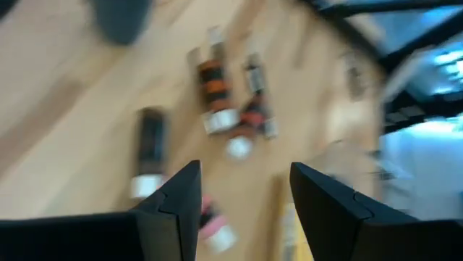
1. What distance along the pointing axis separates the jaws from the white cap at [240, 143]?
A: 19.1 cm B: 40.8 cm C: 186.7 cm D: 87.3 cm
A
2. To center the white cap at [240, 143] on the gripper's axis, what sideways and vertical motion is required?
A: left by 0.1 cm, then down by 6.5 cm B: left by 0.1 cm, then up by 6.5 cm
A
